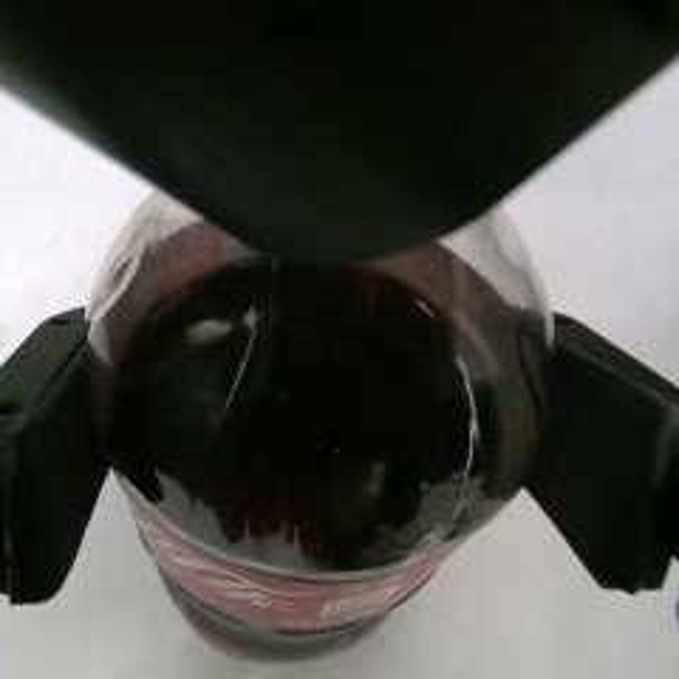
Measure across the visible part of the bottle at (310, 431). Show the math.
Actual size ≈ 5.8 cm
Endpoints: (97, 421), (535, 443)
Size in pixels = √((535 − 97)² + (443 − 421)²) = 439 px
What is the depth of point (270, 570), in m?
0.076
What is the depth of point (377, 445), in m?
0.070
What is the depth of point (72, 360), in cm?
8.7
